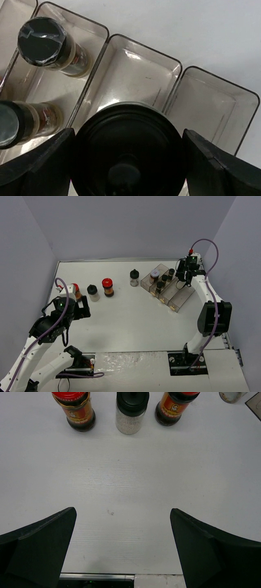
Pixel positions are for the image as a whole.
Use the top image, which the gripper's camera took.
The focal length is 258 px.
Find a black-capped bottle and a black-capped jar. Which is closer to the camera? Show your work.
Black-capped bottle: pixel (129, 171), depth ≈ 10.2 cm
Black-capped jar: pixel (130, 133), depth ≈ 12.2 cm
Compare the depths: 10.2 < 12.2
Closer: black-capped bottle
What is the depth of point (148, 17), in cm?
30.7
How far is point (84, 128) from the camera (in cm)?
12.8
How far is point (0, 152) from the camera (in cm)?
31.1
